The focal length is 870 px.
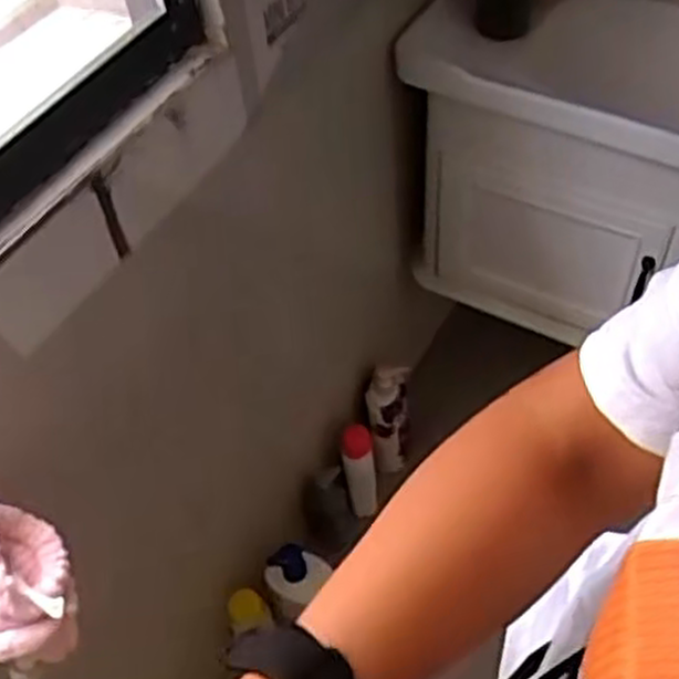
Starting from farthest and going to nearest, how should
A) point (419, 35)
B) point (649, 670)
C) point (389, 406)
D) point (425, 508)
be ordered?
point (389, 406) → point (419, 35) → point (425, 508) → point (649, 670)

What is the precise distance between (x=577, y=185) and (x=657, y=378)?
2.850ft

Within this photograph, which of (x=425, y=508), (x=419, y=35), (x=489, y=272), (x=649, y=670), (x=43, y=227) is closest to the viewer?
(x=649, y=670)

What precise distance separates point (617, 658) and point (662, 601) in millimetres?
25

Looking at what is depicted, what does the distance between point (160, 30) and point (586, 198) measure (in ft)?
2.090

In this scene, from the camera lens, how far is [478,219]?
1.298 m

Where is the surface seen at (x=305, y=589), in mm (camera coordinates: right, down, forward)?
(-47, 356, 1274)

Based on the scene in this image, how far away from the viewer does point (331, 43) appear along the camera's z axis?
105.5cm

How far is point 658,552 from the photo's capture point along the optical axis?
0.278 metres

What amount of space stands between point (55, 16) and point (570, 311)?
0.834 m

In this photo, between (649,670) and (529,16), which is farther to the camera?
(529,16)

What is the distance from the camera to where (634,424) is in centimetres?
34.2

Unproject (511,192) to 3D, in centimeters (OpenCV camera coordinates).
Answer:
(24.9, -21.1, 122.8)

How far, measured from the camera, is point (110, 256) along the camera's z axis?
0.788 metres

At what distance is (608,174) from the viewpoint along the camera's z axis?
1.097 m

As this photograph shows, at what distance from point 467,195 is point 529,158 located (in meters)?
0.136

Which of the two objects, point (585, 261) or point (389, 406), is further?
point (389, 406)

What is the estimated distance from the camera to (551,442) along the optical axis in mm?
376

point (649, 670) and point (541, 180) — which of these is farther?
point (541, 180)

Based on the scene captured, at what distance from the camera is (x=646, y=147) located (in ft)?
3.412

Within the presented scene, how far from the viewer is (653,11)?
3.945ft

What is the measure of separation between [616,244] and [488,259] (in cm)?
22.2

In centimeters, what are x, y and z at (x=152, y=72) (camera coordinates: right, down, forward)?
(-17.3, -24.7, 79.3)
